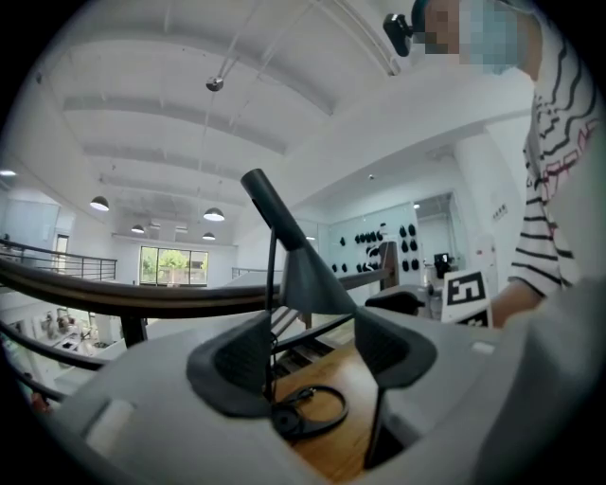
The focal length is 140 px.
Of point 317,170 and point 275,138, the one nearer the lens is point 317,170.
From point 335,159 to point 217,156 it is 10.2ft.
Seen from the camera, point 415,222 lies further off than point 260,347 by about 8.9ft.
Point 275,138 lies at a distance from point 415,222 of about 12.1ft.
